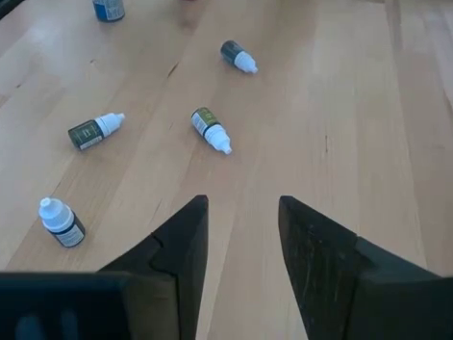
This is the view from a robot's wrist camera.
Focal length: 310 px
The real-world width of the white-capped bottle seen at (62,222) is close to 18mm.
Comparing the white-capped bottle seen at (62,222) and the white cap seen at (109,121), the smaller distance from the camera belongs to the white-capped bottle.
